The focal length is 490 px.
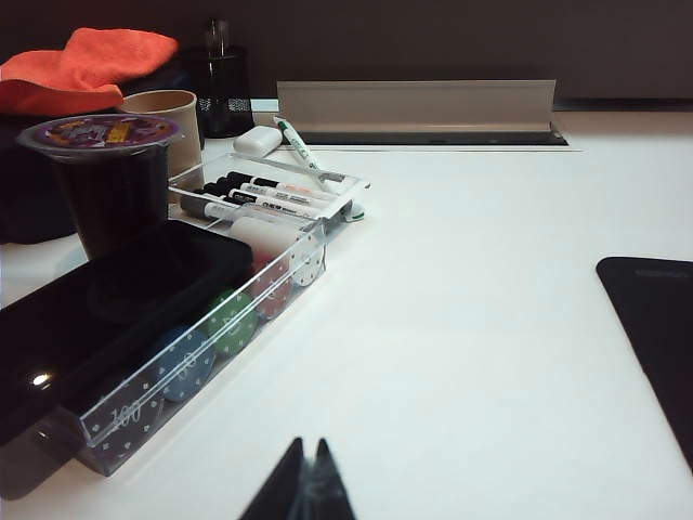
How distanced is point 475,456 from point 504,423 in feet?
0.089

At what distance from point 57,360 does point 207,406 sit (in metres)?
0.081

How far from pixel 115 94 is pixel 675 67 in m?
0.674

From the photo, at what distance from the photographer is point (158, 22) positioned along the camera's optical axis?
0.661 meters

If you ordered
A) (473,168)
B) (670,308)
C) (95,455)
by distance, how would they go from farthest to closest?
(473,168) → (670,308) → (95,455)

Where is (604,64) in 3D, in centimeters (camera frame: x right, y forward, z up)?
(32.8, 65.1, 26.0)

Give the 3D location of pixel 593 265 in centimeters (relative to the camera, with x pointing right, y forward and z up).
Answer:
(18.2, 37.7, -0.4)

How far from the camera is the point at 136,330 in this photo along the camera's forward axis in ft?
0.818

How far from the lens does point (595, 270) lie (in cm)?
37.2

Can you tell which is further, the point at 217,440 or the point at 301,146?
the point at 301,146

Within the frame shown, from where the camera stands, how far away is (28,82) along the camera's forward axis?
0.414 meters

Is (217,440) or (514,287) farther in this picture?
(514,287)

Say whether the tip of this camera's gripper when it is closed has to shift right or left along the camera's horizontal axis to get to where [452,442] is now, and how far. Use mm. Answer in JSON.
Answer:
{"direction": "right", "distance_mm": 58}

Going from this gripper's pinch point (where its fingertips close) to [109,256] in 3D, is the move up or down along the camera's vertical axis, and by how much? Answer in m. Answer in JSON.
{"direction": "up", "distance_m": 0.041}

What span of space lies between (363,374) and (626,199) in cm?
32.9

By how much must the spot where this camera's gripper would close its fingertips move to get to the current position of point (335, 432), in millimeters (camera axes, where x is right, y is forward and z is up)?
(-2, 164, -52)

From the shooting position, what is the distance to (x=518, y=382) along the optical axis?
0.930 ft

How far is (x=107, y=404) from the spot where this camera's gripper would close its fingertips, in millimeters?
171

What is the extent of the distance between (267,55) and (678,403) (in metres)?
0.621

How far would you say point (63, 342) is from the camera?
0.240 metres

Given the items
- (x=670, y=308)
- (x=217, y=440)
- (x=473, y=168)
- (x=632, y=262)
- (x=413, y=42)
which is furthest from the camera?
(x=413, y=42)

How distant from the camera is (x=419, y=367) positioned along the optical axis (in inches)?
11.62

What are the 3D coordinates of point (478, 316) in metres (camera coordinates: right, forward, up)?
(0.083, 0.333, -0.038)

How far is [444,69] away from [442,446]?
0.554 metres

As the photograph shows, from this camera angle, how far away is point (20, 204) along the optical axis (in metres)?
0.407

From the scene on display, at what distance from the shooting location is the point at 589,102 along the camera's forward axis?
681 millimetres
